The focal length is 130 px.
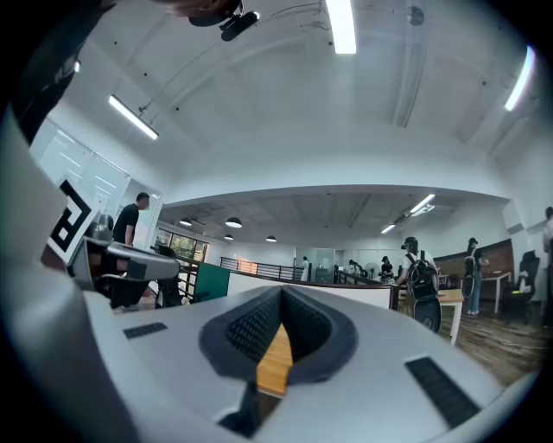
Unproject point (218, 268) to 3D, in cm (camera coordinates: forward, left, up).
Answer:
(156.8, 85.7, -65.8)

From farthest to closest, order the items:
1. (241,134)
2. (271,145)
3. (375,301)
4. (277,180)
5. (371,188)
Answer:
(241,134) → (271,145) → (277,180) → (371,188) → (375,301)

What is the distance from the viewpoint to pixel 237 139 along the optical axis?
2516 millimetres

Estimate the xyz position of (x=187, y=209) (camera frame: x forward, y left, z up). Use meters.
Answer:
(5.527, 4.678, 0.475)

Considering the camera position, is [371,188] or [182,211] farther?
[182,211]

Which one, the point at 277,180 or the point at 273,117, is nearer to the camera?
the point at 277,180

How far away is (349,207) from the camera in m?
4.844

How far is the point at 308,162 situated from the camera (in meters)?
1.768

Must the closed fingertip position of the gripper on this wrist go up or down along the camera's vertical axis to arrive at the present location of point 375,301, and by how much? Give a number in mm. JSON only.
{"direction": "down", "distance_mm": 719}

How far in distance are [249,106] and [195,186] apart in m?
1.985

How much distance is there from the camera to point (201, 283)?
1567mm

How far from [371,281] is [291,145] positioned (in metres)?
2.475

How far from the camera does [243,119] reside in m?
2.257

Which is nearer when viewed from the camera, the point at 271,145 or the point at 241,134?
the point at 271,145

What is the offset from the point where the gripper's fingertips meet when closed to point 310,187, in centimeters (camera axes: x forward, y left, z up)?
(151.9, -37.4, 46.9)

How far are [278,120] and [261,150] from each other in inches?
31.60

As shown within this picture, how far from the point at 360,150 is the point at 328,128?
721 millimetres

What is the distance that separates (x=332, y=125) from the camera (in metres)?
1.869

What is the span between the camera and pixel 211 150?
2.779 m

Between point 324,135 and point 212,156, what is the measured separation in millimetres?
2502

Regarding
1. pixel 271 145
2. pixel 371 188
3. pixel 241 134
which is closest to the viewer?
pixel 371 188

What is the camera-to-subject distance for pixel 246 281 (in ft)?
4.577

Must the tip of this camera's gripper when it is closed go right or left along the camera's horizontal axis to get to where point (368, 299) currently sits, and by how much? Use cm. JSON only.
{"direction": "right", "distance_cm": 81.7}

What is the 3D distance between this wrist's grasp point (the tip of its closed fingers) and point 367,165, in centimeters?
193.9

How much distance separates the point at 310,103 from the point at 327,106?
299 millimetres

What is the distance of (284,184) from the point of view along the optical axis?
5.705 feet

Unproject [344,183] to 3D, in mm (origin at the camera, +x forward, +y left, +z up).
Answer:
(1480, -765, 439)
